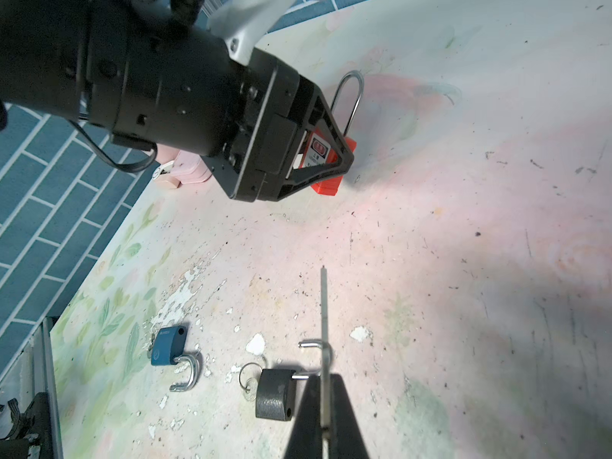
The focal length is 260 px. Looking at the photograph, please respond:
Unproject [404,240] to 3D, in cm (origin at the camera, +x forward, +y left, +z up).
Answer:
(19.9, -7.8, -0.8)

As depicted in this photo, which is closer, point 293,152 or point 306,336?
point 293,152

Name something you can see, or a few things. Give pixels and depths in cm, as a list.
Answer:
- key [323,314]: 21.1 cm

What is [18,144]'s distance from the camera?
49.2 centimetres

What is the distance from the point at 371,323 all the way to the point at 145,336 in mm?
305

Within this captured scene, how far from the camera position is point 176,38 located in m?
0.12

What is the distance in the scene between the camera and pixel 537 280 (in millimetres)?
142

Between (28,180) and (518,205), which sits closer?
(518,205)

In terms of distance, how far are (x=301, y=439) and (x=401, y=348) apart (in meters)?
0.12

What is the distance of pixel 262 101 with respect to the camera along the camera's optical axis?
0.12 meters

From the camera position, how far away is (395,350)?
0.553 feet

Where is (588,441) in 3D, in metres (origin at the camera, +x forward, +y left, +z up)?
(0.106, -0.130, -0.091)

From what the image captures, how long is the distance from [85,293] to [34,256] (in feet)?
0.43

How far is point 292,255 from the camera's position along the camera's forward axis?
25.7 centimetres

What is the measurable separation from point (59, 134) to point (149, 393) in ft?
1.64

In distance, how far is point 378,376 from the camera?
0.549ft

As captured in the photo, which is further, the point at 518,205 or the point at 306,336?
the point at 306,336

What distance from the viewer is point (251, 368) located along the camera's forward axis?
22.8 cm
